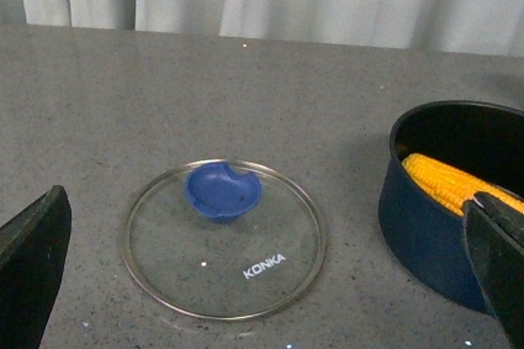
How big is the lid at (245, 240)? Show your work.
True size ≈ 16.7 cm
Opposite edges: (122, 240), (326, 240)
Size in the image = 326 - 122 = 204 px
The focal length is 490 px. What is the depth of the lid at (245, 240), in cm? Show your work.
Distance = focal length × true size / size in the image = 490 × 16.7 / 204 = 40.1 cm
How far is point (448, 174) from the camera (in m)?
0.396
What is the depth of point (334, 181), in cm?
47.1
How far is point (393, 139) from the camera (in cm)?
39.4
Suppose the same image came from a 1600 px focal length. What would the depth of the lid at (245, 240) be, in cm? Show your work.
Distance = focal length × true size / size in the image = 1600 × 16.7 / 204 = 131.0 cm
